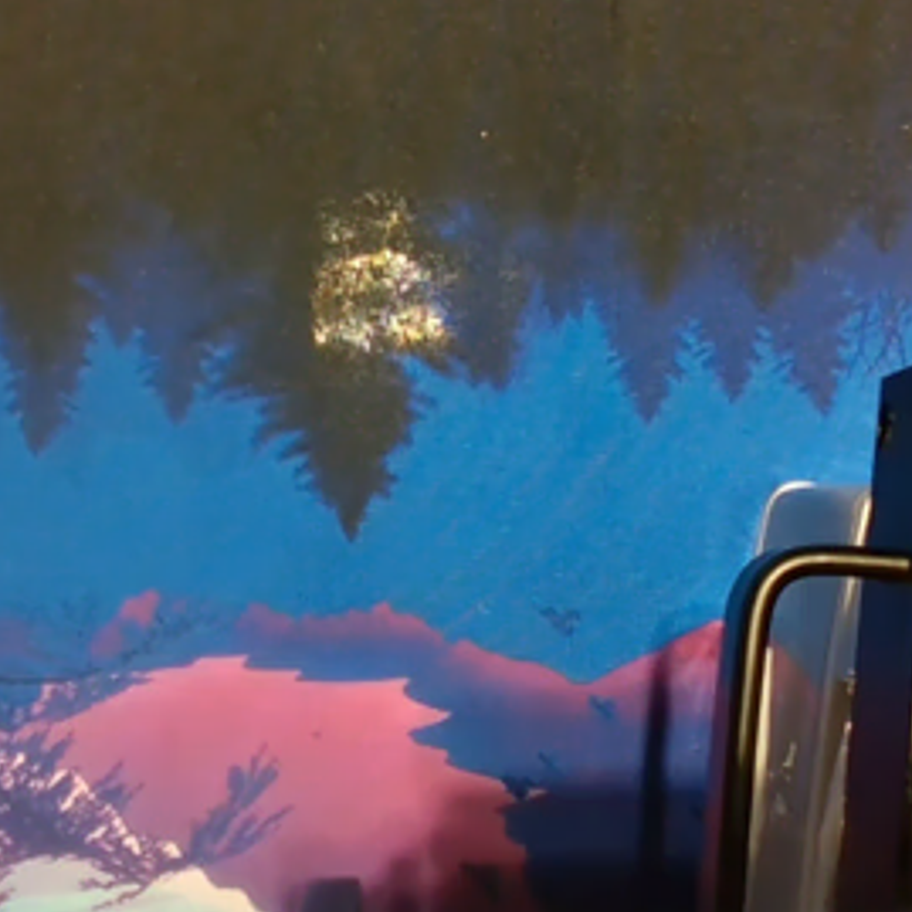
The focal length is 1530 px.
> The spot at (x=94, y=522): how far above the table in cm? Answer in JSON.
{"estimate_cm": 0.0}
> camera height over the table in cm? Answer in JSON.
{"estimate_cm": 42.7}
